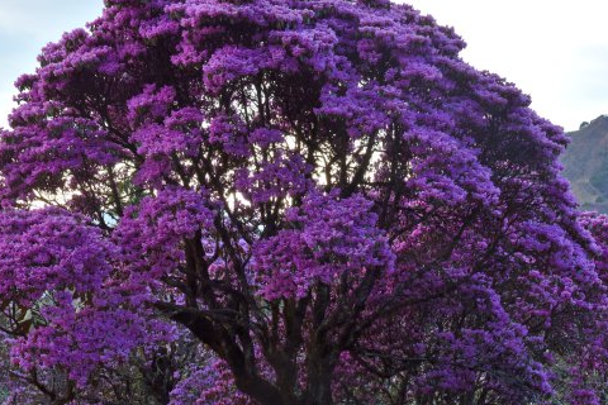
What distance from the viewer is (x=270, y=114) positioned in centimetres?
1144

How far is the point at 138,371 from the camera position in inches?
693

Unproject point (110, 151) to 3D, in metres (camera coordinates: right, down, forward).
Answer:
(-2.97, -0.79, 11.26)

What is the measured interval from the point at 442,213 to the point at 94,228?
5.83 m

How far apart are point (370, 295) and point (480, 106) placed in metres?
3.55

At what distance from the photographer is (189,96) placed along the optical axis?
444 inches

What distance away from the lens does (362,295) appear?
11111 mm

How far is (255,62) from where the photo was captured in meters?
10.2

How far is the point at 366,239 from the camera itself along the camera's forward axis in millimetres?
9516

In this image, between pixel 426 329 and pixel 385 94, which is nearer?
pixel 385 94

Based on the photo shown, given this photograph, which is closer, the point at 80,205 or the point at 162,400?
the point at 80,205

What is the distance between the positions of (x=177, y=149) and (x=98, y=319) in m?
2.52

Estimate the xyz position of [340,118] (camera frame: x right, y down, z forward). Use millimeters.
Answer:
(503, -1174, 10295)

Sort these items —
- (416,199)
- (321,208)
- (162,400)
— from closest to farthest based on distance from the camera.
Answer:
(321,208) < (416,199) < (162,400)

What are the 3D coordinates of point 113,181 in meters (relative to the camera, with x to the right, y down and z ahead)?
(-3.13, -0.34, 12.00)

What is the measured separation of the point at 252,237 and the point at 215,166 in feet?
5.35

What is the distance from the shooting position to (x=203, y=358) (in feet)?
58.7

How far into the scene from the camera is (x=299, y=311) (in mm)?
11898

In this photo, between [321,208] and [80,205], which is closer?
[321,208]

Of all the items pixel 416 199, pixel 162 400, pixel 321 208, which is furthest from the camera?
pixel 162 400

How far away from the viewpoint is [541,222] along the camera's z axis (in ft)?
41.2

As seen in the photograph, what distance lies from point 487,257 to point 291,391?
12.5ft

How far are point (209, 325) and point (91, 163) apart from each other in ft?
11.1
